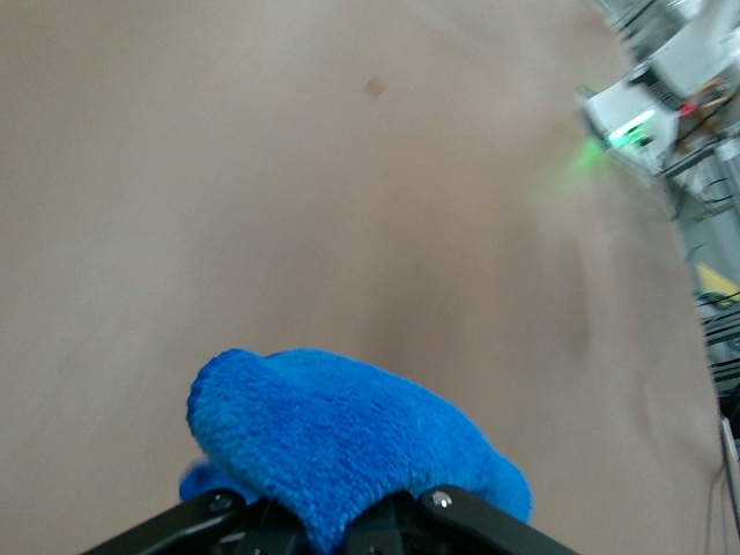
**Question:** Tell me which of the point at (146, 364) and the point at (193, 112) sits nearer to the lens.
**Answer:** The point at (146, 364).

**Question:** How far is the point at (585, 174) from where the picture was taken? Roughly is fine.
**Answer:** 0.86 m.

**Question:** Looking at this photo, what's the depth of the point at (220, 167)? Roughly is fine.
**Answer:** 0.45 m.

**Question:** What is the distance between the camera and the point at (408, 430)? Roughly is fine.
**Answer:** 0.11 m.

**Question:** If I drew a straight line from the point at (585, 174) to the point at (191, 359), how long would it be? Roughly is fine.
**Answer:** 0.80 m.

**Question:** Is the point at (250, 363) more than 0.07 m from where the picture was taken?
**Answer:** Yes.

